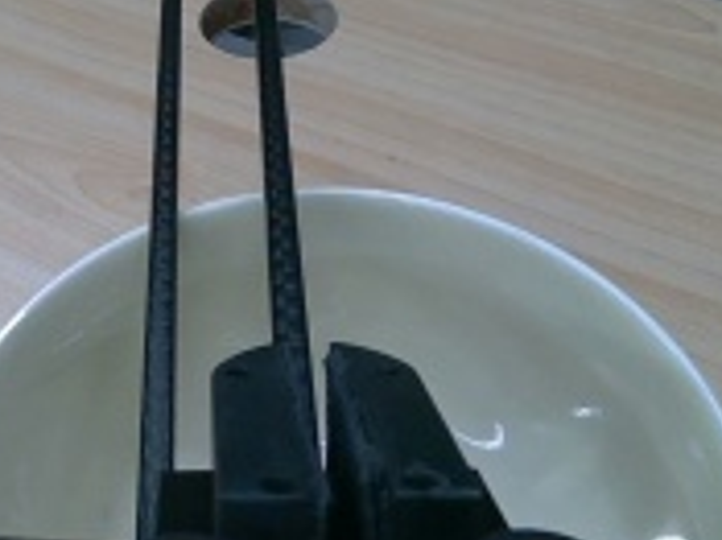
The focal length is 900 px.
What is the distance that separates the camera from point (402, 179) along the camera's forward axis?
28.0 cm

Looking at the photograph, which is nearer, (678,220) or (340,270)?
(340,270)

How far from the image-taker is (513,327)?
16.9 centimetres

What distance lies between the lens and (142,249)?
159mm

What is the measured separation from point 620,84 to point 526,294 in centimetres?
17.3

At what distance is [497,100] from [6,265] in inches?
6.51

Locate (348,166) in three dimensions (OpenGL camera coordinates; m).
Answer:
(-0.005, 0.031, -0.283)

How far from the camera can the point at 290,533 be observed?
0.074 metres

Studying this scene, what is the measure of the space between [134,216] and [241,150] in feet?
0.140

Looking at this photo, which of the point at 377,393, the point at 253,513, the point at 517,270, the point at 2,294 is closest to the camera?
the point at 253,513

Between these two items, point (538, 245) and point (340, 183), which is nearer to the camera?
point (538, 245)

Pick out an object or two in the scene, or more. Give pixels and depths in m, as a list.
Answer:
- bowl [616, 418]: 0.158 m

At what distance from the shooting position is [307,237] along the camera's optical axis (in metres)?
0.172

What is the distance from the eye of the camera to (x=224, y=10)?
1.145 feet

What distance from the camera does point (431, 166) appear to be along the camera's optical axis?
28.5 centimetres

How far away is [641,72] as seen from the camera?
322 millimetres

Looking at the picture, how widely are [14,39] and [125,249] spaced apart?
202 millimetres

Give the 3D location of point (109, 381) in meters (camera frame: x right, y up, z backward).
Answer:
(-0.047, -0.020, -0.161)
